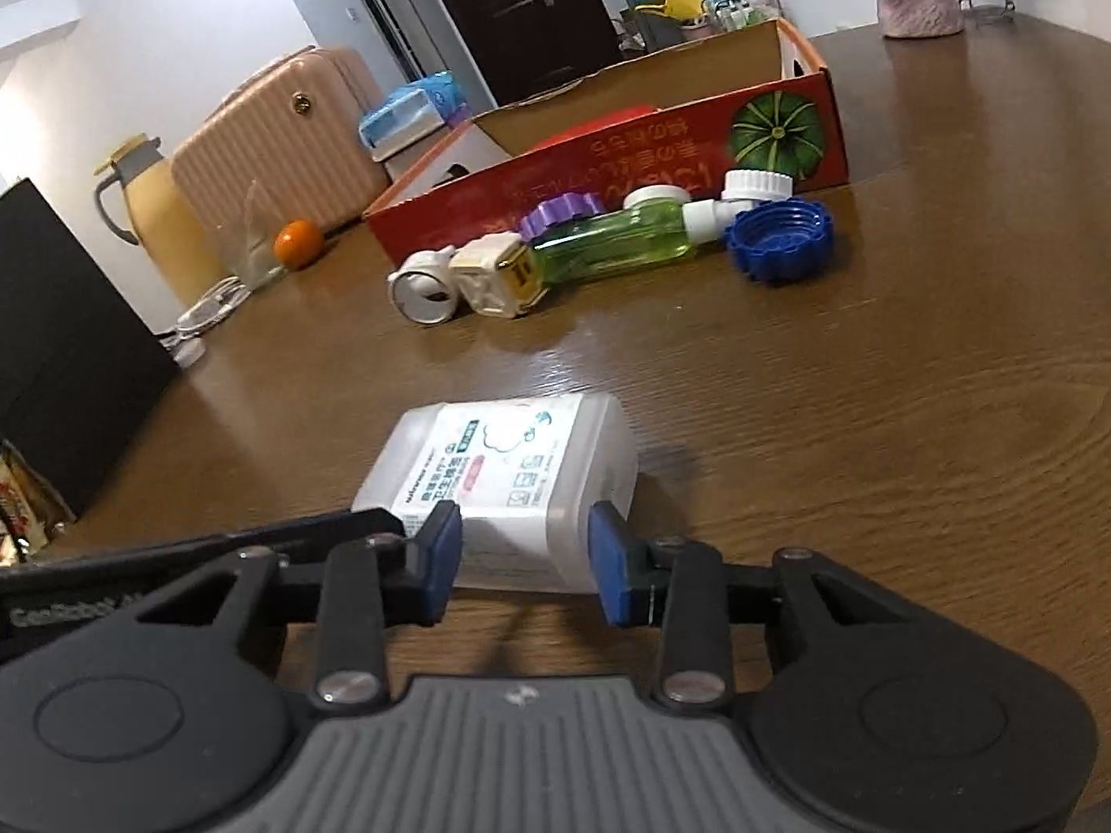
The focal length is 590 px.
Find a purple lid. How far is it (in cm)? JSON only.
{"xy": [572, 206], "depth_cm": 31.9}
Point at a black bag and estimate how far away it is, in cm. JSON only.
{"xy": [28, 349], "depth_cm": 44.3}
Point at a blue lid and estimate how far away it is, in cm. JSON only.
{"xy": [779, 242], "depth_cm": 25.7}
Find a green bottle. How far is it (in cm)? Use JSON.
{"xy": [656, 228], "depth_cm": 30.1}
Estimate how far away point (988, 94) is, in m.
0.305
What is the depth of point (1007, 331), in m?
0.169
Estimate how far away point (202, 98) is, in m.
2.653
